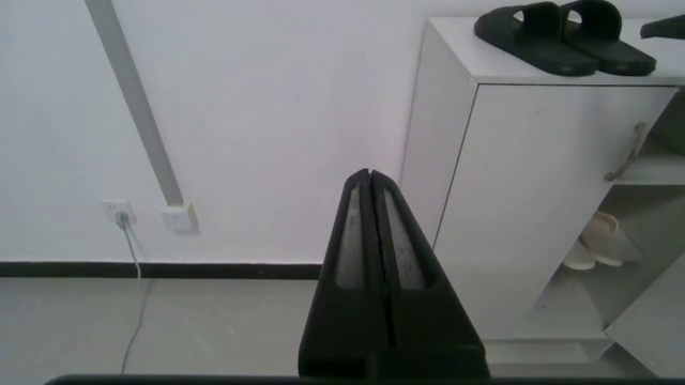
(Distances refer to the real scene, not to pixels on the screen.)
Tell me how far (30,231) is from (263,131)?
2.512 feet

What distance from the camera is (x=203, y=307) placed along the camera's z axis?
3.379 feet

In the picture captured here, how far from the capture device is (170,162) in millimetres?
815

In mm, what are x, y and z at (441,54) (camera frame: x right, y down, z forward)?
(152, -215, 522)

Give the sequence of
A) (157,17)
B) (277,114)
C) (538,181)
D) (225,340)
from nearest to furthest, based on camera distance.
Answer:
(538,181)
(157,17)
(277,114)
(225,340)

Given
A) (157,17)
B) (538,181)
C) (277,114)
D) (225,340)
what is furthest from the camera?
(225,340)

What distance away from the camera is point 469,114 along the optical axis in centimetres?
42.5

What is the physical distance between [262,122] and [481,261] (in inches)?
20.26

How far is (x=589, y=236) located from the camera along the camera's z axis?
764 mm

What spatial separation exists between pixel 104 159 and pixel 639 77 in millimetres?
987

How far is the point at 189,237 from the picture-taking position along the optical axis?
3.246ft

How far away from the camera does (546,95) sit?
413mm

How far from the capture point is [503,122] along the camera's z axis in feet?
1.425

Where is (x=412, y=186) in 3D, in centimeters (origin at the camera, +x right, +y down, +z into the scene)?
(14.9, -2.3, 72.1)

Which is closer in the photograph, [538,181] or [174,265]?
[538,181]

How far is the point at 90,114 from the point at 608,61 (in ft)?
2.967

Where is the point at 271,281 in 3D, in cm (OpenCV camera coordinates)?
(-21.3, 26.1, 109.1)

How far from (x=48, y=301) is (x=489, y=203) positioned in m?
1.247

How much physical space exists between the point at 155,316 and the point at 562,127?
3.557ft

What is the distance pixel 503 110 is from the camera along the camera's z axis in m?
0.424

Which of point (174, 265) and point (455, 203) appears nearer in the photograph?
point (455, 203)

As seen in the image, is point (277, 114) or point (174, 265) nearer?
point (277, 114)

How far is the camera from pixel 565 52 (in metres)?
0.428
